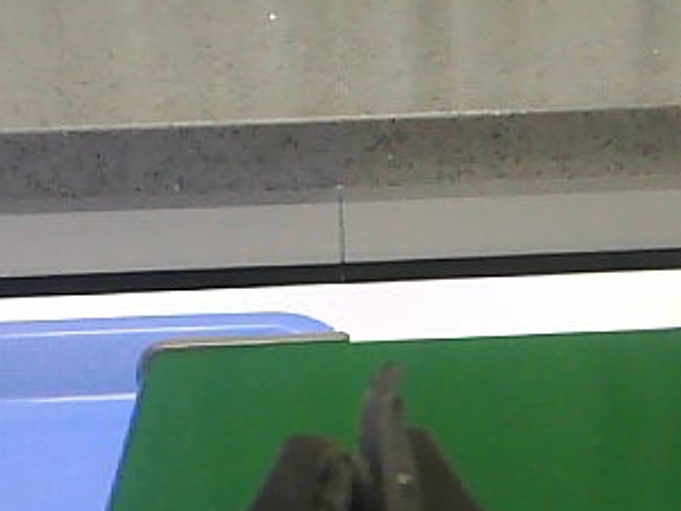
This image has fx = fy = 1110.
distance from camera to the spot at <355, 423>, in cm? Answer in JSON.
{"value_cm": 37.9}
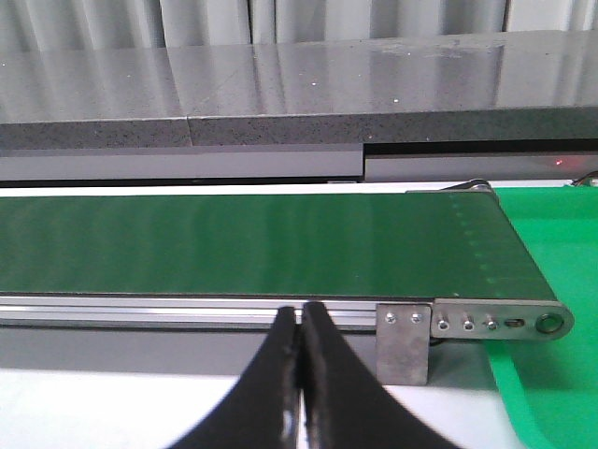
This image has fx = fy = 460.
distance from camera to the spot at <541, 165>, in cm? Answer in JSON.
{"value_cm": 57.8}
